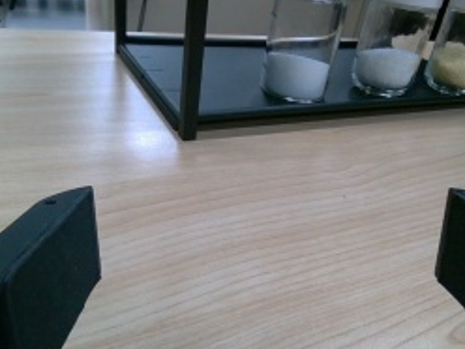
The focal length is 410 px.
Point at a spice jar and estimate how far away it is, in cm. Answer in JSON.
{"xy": [308, 10], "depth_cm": 30.4}
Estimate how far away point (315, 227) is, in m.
0.22
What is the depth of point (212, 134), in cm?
29.6
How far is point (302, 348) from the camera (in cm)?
15.5
